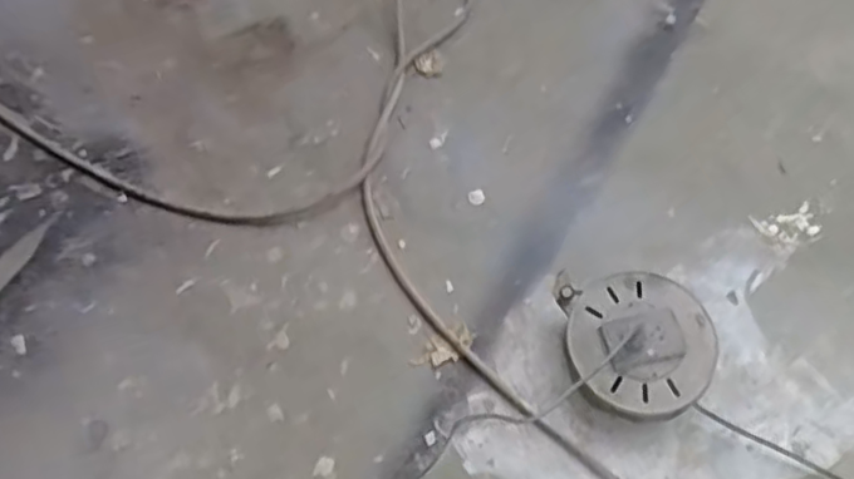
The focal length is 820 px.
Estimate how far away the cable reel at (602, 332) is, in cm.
126.2
